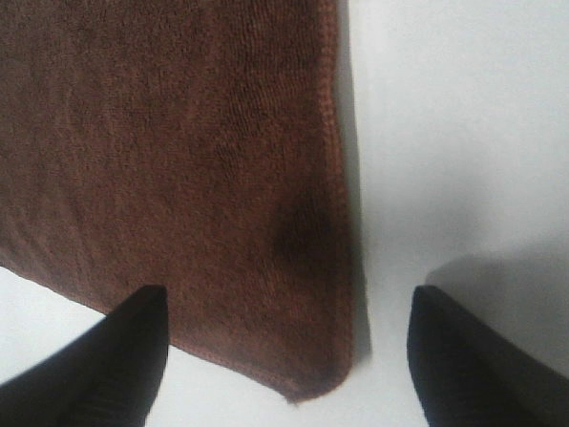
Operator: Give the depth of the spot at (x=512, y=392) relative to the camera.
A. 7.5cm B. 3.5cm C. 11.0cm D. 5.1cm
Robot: A.
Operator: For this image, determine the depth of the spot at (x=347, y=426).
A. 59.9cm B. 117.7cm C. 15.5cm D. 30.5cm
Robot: C.
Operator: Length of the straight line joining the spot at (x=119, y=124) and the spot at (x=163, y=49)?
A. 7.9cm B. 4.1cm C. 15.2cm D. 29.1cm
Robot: B.
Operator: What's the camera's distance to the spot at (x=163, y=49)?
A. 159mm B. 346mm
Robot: A.
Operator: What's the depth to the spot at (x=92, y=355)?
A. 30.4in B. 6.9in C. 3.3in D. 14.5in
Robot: C.
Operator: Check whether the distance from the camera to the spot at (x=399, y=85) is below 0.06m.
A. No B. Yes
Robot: A.
